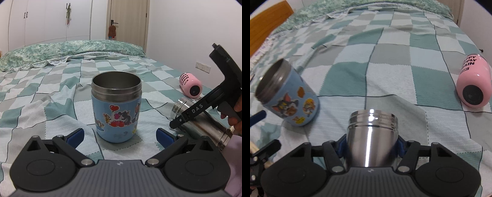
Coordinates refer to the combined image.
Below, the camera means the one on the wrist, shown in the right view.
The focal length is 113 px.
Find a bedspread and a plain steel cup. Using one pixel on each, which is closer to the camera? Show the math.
Bedspread: at (386, 68), depth: about 23.1 cm
Plain steel cup: at (372, 136), depth: about 10.0 cm
Compare the depths: 10.0 < 23.1
Closer: plain steel cup
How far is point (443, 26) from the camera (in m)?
0.335
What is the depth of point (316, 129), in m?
0.180
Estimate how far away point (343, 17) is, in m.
0.513
